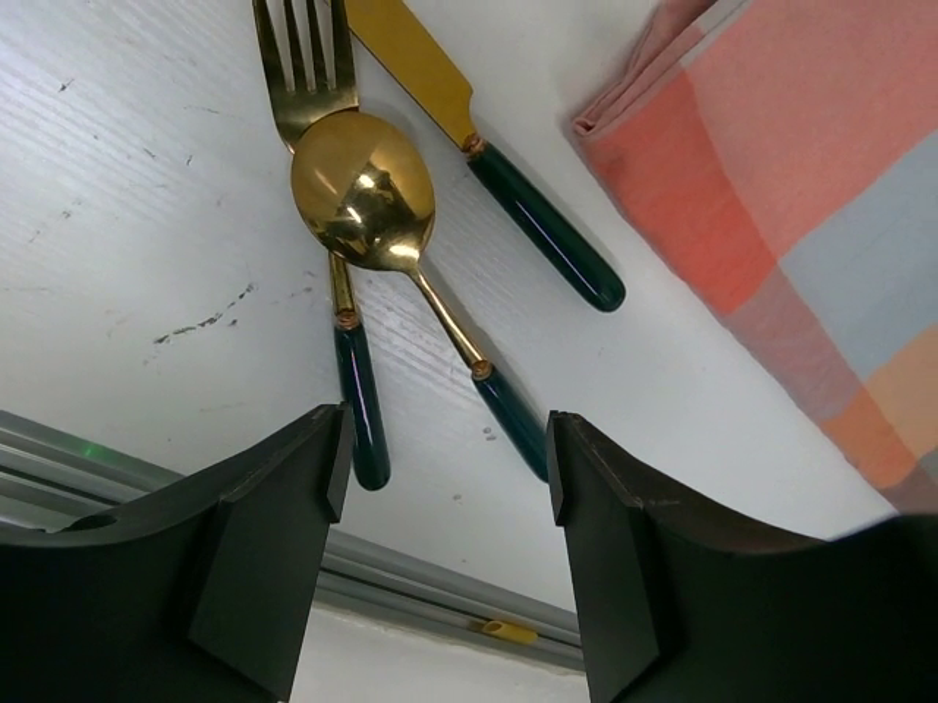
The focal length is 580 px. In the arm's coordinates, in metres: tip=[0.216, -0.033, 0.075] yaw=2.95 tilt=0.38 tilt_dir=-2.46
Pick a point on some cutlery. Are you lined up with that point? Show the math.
Cutlery: at (301, 103)
Where the gripper would land: (405, 299)
Error right in the picture ≈ -0.026 m
Error up in the picture ≈ 0.067 m
Picture right, in the arm's axes = (cos(yaw), sin(yaw)) = (cos(2.95), sin(2.95)) = (-0.982, 0.190)
Picture up, in the arm's axes = (-sin(yaw), cos(yaw)) = (-0.190, -0.982)
Move = error right · picture right + error up · picture up = -0.026 · (-0.982, 0.190) + 0.067 · (-0.190, -0.982) = (0.013, -0.071) m
Target = tip + move = (0.216, -0.033) + (0.013, -0.071) = (0.229, -0.104) m
Length of the move = √(0.013² + (-0.071)²) = 0.072 m
Lined up (within 0.02 m)? 0.072 ≥ 0.02, so no
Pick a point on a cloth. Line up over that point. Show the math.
Cloth: at (759, 139)
Where the gripper would land: (405, 299)
Error right in the picture ≈ 0.117 m
Error up in the picture ≈ 0.052 m
Picture right, in the arm's axes = (cos(yaw), sin(yaw)) = (cos(2.95), sin(2.95)) = (-0.982, 0.190)
Picture up, in the arm's axes = (-sin(yaw), cos(yaw)) = (-0.190, -0.982)
Move = error right · picture right + error up · picture up = 0.117 · (-0.982, 0.190) + 0.052 · (-0.190, -0.982) = (-0.125, -0.029) m
Target = tip + move = (0.216, -0.033) + (-0.125, -0.029) = (0.091, -0.062) m
Length of the move = √((-0.125)² + (-0.029)²) = 0.128 m
Already lined up (within 0.02 m)? 0.128 ≥ 0.02, so no
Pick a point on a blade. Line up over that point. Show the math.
Blade: at (386, 25)
Where the gripper would land: (405, 299)
Error right in the picture ≈ -0.001 m
Error up in the picture ≈ 0.085 m
Picture right, in the arm's axes = (cos(yaw), sin(yaw)) = (cos(2.95), sin(2.95)) = (-0.982, 0.190)
Picture up, in the arm's axes = (-sin(yaw), cos(yaw)) = (-0.190, -0.982)
Move = error right · picture right + error up · picture up = -0.001 · (-0.982, 0.190) + 0.085 · (-0.190, -0.982) = (-0.015, -0.084) m
Target = tip + move = (0.216, -0.033) + (-0.015, -0.084) = (0.201, -0.117) m
Length of the move = √((-0.015)² + (-0.084)²) = 0.085 m
Already lined up (within 0.02 m)? 0.085 ≥ 0.02, so no
